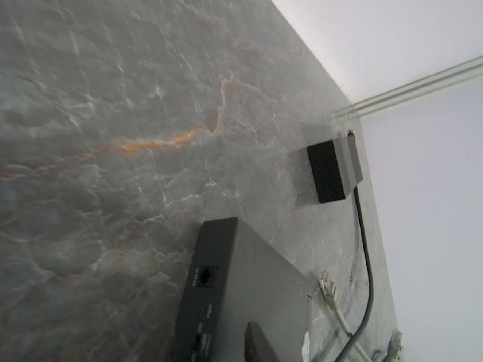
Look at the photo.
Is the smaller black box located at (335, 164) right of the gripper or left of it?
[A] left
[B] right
B
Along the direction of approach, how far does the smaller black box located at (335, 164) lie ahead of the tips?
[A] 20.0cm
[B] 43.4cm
A
